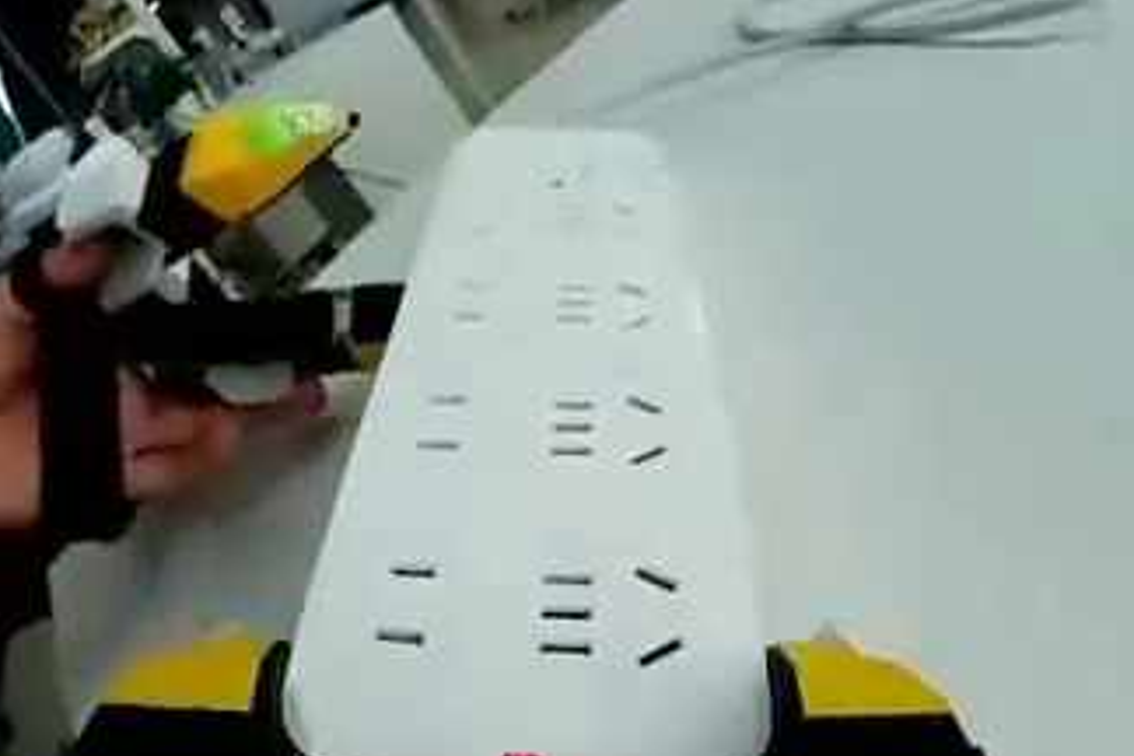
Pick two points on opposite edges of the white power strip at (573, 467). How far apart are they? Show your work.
Actual size ≈ 6.9 cm
Edge pixels: (348, 467), (736, 467)
Size in pixels = 736 − 348 = 388 px
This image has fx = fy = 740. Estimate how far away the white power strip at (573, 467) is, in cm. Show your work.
Depth = focal length × actual size / size in pixels = 740 × 6.9 / 388 = 13.2 cm
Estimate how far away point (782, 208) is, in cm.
23.1
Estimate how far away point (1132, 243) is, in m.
0.138
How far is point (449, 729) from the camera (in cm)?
8.6
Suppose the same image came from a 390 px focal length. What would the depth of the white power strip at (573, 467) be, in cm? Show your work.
Depth = focal length × actual size / size in pixels = 390 × 6.9 / 388 = 6.9 cm
